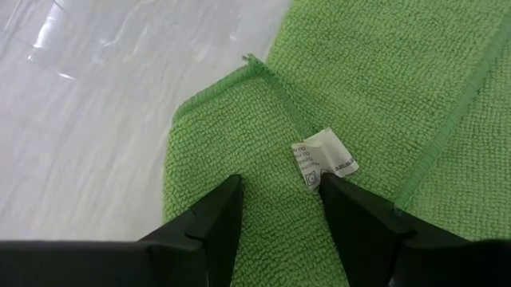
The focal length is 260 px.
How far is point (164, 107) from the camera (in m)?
0.121
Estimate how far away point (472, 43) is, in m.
0.115
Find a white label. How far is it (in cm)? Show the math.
Location: (324, 159)
Endpoints: (299, 169), (345, 148)
Size in pixels = √((345 − 299)² + (169 − 148)²) = 51 px
Actual size ≈ 2.1 cm
Depth = focal length × actual size / size in pixels = 260 × 2.1 / 51 = 10.7 cm
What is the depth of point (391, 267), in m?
0.060
